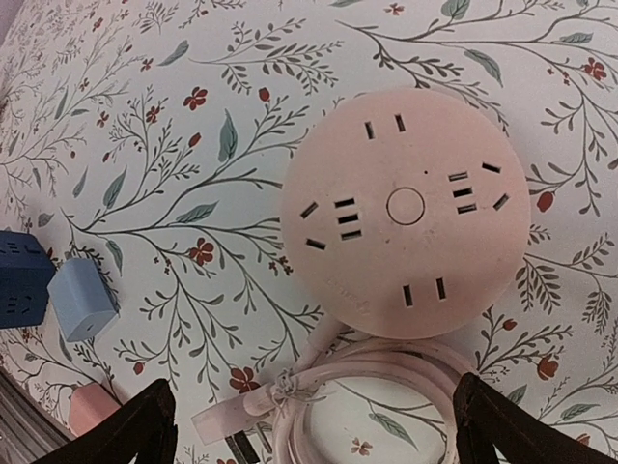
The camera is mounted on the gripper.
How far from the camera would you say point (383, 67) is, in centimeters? 15.7 cm
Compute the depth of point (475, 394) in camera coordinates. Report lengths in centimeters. 7.9 cm
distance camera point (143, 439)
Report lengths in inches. 2.8 in
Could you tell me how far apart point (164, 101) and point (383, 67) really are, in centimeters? 14.1 cm
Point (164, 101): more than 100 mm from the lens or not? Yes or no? yes
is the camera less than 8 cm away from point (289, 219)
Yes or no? no
